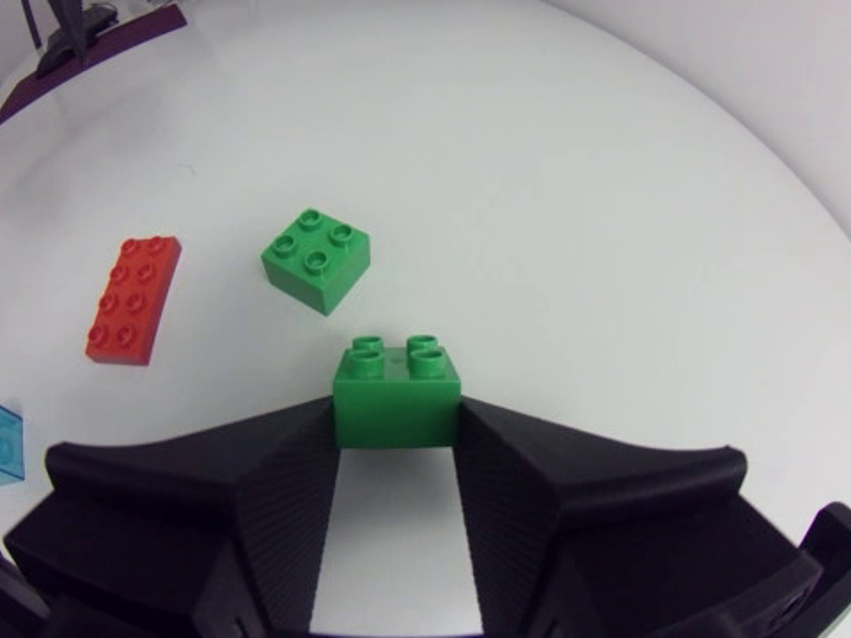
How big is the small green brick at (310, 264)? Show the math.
Physical size ~ 3.5 cm
Opposite edges: (288, 293), (343, 223)
Apparent size = sqrt((343 - 288)**2 + (293 - 223)**2) = 89 px
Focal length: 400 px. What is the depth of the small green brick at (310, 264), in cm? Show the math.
Distance = focal length * physical size / apparent size = 400 * 3.5 / 89 = 15.7 cm
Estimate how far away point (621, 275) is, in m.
0.176
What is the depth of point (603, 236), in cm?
18.9
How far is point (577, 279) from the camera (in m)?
0.173
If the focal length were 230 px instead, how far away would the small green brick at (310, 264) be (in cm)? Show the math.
Distance = focal length * physical size / apparent size = 230 * 3.5 / 89 = 9.0 cm
